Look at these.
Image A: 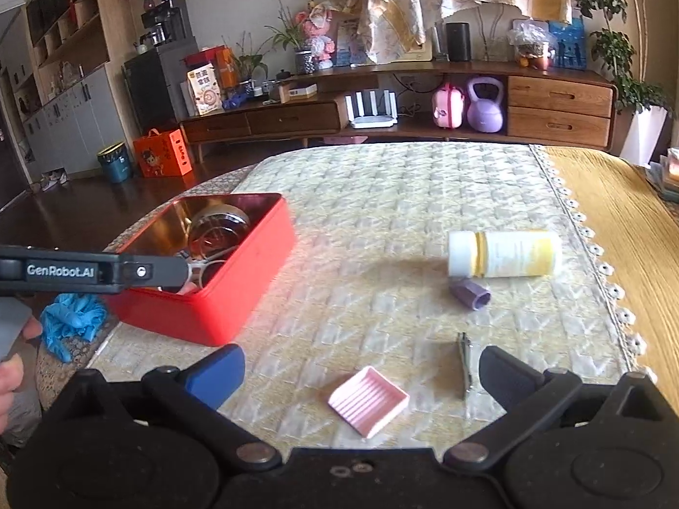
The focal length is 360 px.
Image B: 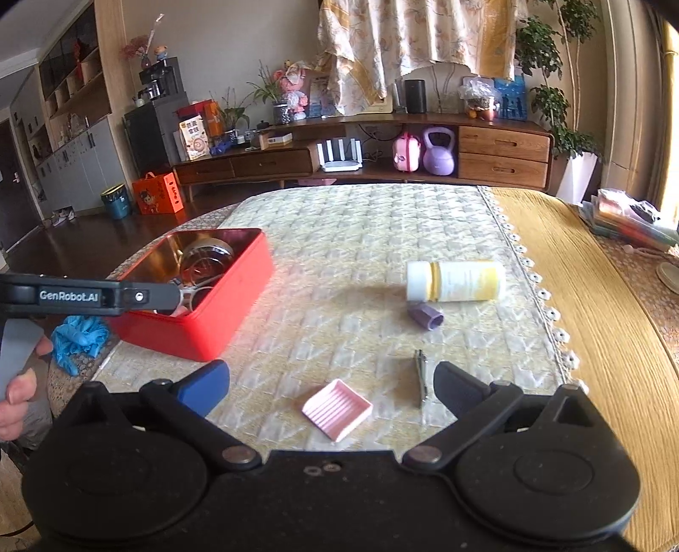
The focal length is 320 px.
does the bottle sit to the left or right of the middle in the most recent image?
Right
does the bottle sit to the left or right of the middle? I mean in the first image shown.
Right
